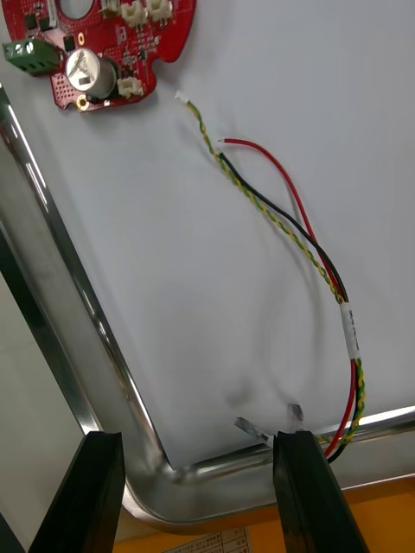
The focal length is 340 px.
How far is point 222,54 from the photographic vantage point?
0.152 meters

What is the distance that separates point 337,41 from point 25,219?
163mm

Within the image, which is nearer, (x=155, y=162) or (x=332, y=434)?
(x=155, y=162)

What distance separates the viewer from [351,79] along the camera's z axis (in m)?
0.151

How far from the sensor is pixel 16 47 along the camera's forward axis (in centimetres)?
14.4

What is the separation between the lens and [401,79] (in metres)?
0.150

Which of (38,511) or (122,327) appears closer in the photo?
(122,327)

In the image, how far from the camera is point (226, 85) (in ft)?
0.508

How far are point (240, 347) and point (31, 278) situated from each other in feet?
0.373

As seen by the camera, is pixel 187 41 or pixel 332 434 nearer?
pixel 187 41

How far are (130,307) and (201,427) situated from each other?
87 mm

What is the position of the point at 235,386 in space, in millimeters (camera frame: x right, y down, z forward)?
(21, 64, 198)

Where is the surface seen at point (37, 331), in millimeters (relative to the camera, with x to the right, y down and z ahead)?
(-78, 27, 163)

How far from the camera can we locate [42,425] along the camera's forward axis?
22.1 centimetres

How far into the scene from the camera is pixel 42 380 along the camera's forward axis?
211 mm

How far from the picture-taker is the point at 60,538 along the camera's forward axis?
0.070 m

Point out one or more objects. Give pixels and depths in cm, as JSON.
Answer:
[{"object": "round red circuit board", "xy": [104, 43], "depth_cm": 14.7}]

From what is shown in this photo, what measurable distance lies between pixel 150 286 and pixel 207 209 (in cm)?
5.1
